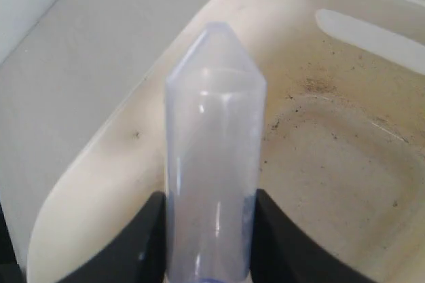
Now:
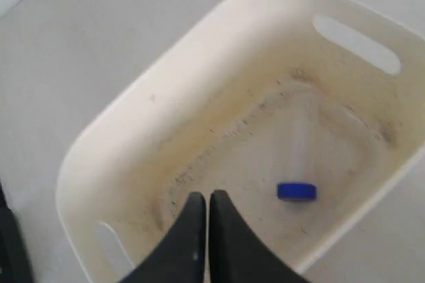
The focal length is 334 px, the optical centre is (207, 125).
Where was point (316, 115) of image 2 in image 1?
[340, 131]
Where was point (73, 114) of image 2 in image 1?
[76, 156]
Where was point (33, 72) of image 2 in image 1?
[38, 117]
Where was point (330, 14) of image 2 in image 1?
[335, 8]
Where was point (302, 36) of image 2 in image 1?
[308, 40]
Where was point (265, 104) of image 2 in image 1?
[278, 125]
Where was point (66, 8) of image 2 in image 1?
[67, 47]
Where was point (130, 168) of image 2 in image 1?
[123, 218]
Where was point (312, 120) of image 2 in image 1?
[336, 138]
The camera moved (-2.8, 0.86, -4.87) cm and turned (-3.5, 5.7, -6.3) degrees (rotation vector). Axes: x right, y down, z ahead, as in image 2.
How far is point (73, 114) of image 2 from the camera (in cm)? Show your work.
Match in image 1: (76, 156)
Lens distortion: small
With the camera's turn undone = (76, 156) rotated by (3.5, -5.7, 6.3) degrees = (35, 119)
Shift in x = 35 - 73 = -38 px
Pixels from centre = 35 - 207 = -172 px
Depth = (focal length * move right - pixels from centre * move ahead) / shift = (334 * (-2.8) - (-172) * (-4.87)) / (-38) = (-935.2 - 837.64) / (-38) = -1772.84 / (-38) = 46.7 cm
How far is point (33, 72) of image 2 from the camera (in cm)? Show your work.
Match in image 1: (38, 117)
Lens distortion: small
With the camera's turn undone = (38, 117) rotated by (3.5, -5.7, 6.3) degrees = (-4, 74)
Shift in x = -4 - 33 = -37 px
Pixels from centre = -4 - 207 = -211 px
Depth = (focal length * move right - pixels from centre * move ahead) / shift = (334 * (-2.8) - (-211) * (-4.87)) / (-37) = (-935.2 - 1027.57) / (-37) = -1962.77 / (-37) = 53.0 cm
